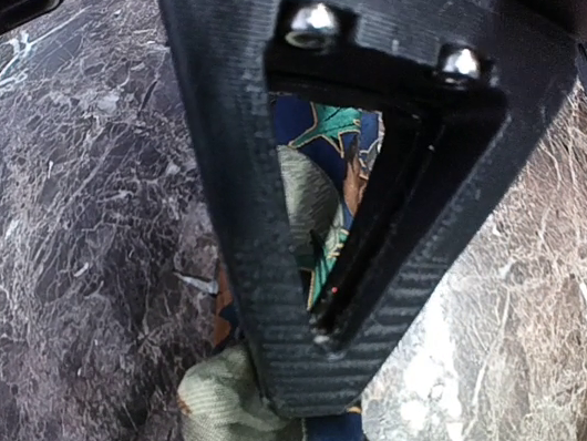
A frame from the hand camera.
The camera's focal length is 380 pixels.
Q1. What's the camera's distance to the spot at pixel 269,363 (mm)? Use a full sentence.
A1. The distance from the camera to the spot at pixel 269,363 comes out to 58 mm.

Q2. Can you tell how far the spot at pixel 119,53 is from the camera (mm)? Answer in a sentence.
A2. Along the camera's viewing axis, the spot at pixel 119,53 is 165 mm out.

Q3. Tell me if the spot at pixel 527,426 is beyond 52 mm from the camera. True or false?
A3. True.

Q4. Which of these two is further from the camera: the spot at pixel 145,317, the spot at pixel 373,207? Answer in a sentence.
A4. Ranking the spot at pixel 145,317 and the spot at pixel 373,207 by depth, the farther comes out as the spot at pixel 145,317.

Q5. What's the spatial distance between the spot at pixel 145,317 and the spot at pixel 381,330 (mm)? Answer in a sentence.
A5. The direct distance between the spot at pixel 145,317 and the spot at pixel 381,330 works out to 81 mm.

